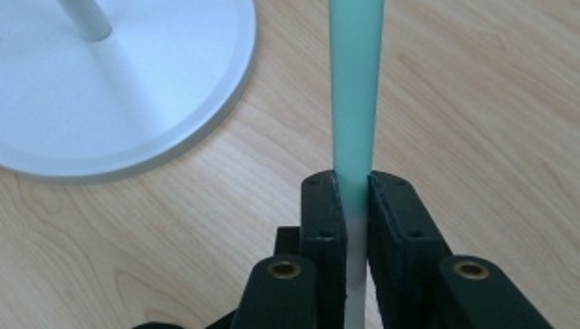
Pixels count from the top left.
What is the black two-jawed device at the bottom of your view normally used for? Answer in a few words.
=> Grasping and holding things
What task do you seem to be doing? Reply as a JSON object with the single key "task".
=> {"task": "holding a long teal and whitish object"}
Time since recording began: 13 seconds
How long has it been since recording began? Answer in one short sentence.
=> It has been 13 seconds since recording began.
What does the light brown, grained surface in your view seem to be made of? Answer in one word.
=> Wood
Point (408, 200) or point (414, 28): which one is nearer the camera?
=> point (408, 200)
Which lies at the greater depth: the spot at (356, 68) or point (264, 103)?
=> point (264, 103)
